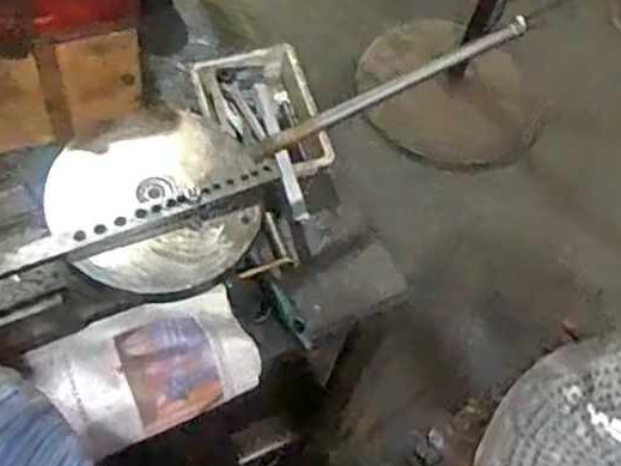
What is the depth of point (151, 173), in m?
0.64
